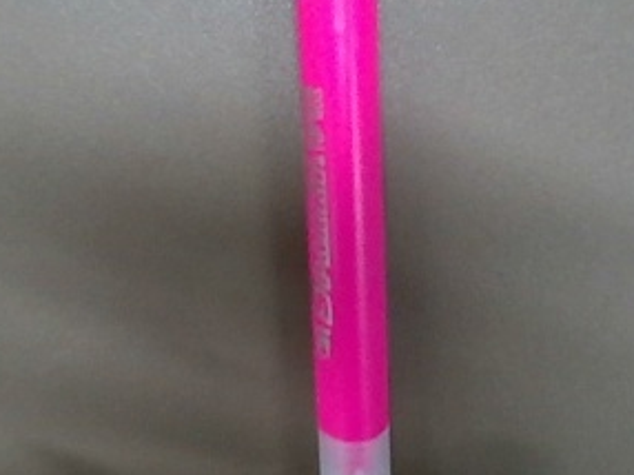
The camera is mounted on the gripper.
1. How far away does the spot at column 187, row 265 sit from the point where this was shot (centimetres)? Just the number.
17.3
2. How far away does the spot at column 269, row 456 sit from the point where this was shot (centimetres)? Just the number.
18.5
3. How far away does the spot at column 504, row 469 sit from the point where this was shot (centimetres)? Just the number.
18.8
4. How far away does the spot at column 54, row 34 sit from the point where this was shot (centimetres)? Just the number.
16.1
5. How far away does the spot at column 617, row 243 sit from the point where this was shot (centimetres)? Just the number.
17.7
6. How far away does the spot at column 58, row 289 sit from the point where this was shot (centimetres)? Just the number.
17.4
